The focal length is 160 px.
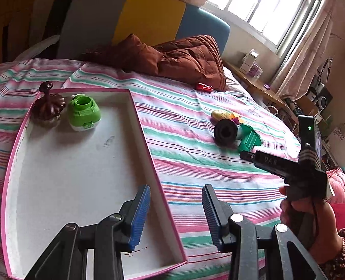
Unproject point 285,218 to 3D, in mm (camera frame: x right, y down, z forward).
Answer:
(165, 113, 161)

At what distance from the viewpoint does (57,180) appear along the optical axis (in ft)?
0.489

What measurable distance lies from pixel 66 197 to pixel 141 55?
0.397 m

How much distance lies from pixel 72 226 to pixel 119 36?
99.9cm

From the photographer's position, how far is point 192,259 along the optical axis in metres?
0.140

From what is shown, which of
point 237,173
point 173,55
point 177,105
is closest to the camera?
point 237,173

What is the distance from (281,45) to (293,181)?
196.3cm

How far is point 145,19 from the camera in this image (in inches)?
28.26

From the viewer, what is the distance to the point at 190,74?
476 mm

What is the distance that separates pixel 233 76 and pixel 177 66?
851mm

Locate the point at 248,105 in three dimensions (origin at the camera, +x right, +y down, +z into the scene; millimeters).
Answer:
(325, -149, 601)

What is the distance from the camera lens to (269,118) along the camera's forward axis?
63.5cm

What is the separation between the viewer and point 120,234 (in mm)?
68

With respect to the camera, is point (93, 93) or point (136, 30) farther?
point (136, 30)

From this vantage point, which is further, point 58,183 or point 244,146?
point 244,146

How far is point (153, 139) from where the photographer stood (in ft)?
0.849

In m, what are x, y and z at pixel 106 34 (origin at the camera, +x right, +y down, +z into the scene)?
(-0.400, -0.639, 0.721)

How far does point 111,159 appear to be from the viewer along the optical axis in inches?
7.90

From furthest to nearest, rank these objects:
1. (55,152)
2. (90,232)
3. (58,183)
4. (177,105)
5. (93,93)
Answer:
(177,105)
(93,93)
(55,152)
(58,183)
(90,232)

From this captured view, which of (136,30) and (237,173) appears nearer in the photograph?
(237,173)

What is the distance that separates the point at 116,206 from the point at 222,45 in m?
1.161

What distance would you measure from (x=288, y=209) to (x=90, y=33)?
113.3cm

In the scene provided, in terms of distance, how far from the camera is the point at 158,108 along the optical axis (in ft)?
1.080
